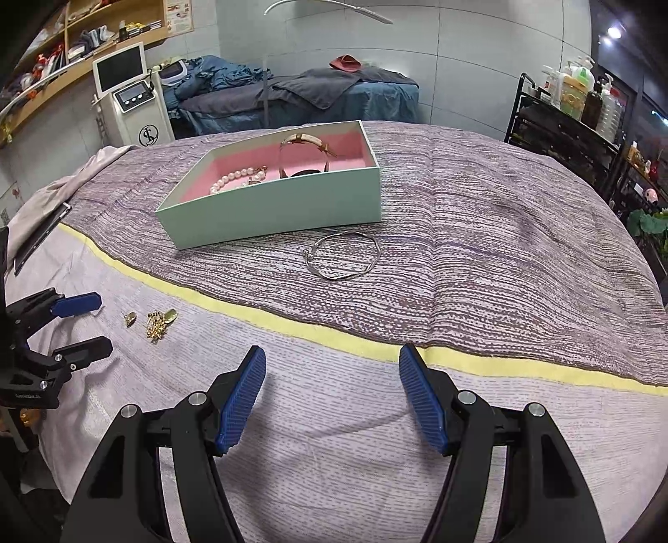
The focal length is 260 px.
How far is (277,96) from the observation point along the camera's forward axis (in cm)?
72.9

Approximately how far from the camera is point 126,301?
0.182 meters

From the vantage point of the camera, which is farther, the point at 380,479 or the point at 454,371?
the point at 454,371

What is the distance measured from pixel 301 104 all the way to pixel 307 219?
783 mm

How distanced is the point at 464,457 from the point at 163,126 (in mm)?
1767

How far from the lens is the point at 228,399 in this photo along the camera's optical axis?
75mm

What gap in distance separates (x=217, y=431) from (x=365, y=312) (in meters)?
0.105

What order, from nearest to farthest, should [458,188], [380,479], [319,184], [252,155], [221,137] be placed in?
[380,479] → [319,184] → [458,188] → [252,155] → [221,137]

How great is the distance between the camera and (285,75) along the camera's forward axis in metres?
1.448

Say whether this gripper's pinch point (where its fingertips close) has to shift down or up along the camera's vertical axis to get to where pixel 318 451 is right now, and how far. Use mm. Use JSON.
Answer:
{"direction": "down", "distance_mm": 39}

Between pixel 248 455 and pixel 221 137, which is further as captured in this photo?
pixel 221 137

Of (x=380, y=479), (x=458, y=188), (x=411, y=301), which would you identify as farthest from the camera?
(x=458, y=188)

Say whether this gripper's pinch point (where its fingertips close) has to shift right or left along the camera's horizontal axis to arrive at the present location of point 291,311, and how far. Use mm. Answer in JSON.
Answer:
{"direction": "left", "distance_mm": 27}

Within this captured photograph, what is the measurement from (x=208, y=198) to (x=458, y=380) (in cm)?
21.1

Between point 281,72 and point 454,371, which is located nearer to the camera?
point 454,371

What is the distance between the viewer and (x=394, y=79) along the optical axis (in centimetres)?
81.3

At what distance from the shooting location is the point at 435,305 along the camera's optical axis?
0.144 m

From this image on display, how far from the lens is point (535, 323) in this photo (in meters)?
0.120

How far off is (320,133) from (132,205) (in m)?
0.319

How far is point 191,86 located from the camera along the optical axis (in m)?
1.227

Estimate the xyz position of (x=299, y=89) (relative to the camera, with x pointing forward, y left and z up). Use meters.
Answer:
(0.705, 0.117, 0.671)

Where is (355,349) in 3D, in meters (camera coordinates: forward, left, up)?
(0.133, -0.012, -0.036)

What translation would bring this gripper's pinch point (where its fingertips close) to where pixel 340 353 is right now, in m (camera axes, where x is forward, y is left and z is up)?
(0.004, -0.003, -0.002)

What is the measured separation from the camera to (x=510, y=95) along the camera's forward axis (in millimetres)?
705

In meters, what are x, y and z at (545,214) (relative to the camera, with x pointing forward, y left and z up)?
(0.203, -0.233, 0.073)

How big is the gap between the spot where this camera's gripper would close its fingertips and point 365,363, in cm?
1.6
